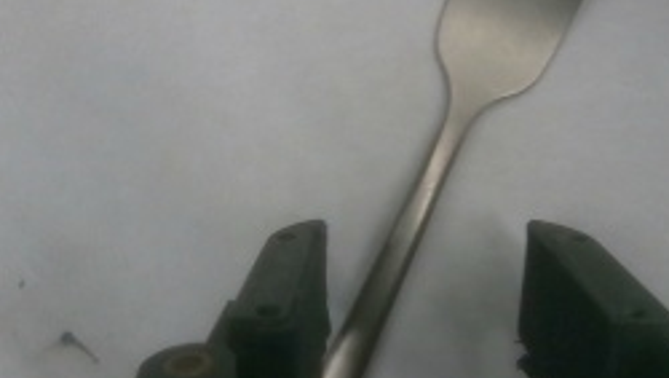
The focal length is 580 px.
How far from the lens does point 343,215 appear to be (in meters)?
0.119

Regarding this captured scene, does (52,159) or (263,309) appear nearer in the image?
(263,309)

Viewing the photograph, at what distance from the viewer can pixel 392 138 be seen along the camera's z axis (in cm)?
11.8

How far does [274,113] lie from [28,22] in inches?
2.10

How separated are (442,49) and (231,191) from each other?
5.1 centimetres

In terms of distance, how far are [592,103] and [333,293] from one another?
65mm

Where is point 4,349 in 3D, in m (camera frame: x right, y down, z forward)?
(-0.070, 0.034, 0.126)

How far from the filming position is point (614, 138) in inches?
4.49

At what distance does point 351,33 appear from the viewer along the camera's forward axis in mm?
119

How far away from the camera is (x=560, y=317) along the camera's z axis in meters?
0.081

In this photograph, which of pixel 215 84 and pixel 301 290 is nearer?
pixel 301 290

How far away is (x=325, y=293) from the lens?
0.118 m

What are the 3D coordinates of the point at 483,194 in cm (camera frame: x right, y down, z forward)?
(3.0, 0.1, 11.6)

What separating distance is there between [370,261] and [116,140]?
0.058 metres

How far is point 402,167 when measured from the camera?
118 mm

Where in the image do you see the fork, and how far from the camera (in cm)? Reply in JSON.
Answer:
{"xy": [437, 156], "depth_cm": 11.6}

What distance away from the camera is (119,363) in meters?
0.123
